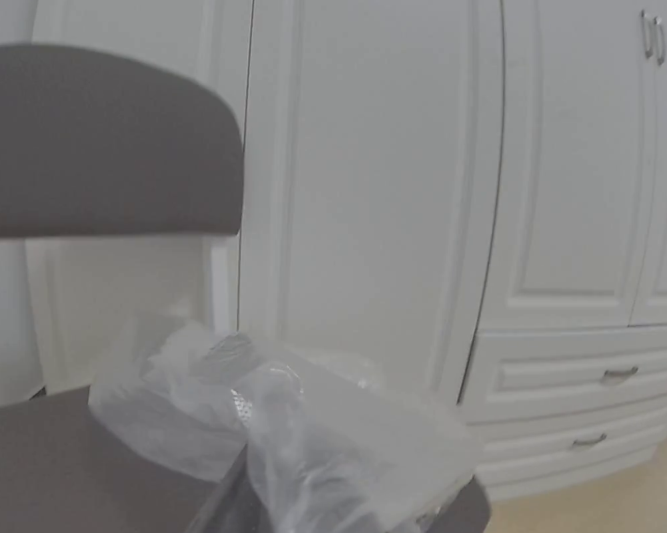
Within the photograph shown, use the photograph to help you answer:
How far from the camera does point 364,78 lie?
47.0cm

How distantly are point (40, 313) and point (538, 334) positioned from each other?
904 millimetres

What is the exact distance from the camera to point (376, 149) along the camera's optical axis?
495 millimetres

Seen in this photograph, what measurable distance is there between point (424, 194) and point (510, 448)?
56.3 centimetres

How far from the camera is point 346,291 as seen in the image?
1.763ft

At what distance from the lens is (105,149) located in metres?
0.296

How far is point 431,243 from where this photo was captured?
1.754 ft

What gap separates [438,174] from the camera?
0.512 m

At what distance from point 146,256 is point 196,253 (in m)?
0.084

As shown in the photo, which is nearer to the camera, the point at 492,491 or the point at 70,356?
the point at 70,356

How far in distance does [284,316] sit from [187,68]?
0.409m

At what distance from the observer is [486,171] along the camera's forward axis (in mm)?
519

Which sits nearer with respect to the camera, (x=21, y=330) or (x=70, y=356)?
(x=70, y=356)

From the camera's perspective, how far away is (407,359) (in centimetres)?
57.5

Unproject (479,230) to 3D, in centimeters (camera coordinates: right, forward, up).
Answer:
(23.4, 53.9, 5.6)

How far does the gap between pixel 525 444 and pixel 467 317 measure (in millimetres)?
362

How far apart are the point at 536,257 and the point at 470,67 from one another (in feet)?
1.086

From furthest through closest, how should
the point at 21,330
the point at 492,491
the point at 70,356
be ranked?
the point at 492,491 > the point at 21,330 > the point at 70,356

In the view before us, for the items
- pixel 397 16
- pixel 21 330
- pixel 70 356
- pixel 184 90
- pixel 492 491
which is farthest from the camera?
pixel 492 491

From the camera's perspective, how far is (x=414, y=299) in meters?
0.553

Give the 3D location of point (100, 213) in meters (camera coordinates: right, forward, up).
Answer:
(-0.238, 0.303, 0.055)

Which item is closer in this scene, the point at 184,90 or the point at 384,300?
the point at 184,90

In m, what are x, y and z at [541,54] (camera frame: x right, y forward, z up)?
(0.362, 0.486, 0.349)
